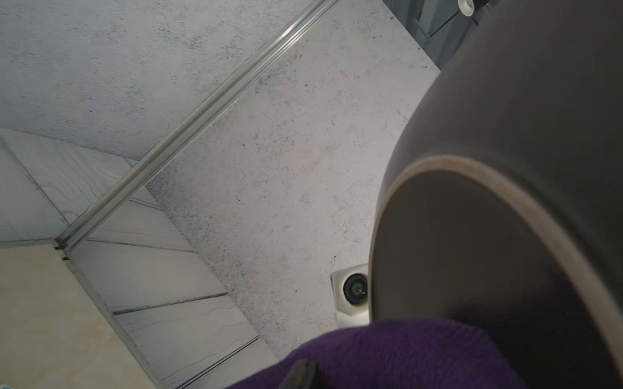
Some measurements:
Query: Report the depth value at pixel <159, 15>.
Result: 491 mm
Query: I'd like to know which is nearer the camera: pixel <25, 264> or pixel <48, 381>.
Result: Pixel <48, 381>
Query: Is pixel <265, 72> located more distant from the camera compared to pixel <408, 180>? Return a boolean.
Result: True
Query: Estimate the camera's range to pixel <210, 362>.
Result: 727 mm
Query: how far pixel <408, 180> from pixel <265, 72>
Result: 667 mm
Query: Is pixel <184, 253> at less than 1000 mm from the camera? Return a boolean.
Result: True
